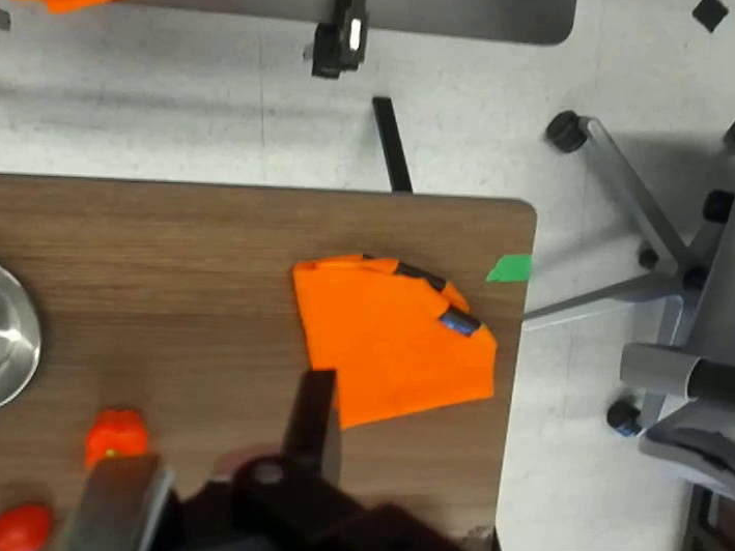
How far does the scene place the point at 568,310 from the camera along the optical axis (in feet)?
4.408

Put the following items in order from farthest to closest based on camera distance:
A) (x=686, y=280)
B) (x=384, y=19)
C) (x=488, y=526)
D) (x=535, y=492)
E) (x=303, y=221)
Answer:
(x=535, y=492) → (x=686, y=280) → (x=488, y=526) → (x=303, y=221) → (x=384, y=19)

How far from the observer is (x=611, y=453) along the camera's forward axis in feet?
5.265

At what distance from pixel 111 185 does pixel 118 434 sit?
0.190 meters

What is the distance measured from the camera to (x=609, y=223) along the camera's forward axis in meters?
1.471

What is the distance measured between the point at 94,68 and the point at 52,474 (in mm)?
789

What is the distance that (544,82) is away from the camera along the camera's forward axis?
1.384 m

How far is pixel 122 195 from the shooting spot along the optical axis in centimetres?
59.3

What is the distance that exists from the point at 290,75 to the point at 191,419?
78.7 centimetres

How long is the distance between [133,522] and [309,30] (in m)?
1.262

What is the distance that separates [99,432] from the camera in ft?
1.950

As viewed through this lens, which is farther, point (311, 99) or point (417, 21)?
point (311, 99)

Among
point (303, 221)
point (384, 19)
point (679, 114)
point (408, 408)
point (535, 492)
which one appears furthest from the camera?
point (535, 492)

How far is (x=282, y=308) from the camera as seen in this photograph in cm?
64.2

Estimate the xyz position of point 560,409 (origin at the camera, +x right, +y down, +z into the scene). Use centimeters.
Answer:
(40.2, 28.0, 155.2)

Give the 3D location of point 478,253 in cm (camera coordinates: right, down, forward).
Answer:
(9.7, -1.9, 66.1)

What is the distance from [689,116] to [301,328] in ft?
3.649

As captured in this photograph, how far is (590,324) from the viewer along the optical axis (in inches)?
59.56

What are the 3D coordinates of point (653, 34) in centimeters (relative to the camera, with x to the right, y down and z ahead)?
(53.0, -44.6, 140.3)

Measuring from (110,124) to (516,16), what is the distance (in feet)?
2.827

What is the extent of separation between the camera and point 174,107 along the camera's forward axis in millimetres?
1277

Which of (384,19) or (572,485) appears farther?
(572,485)

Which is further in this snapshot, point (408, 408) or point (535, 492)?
point (535, 492)
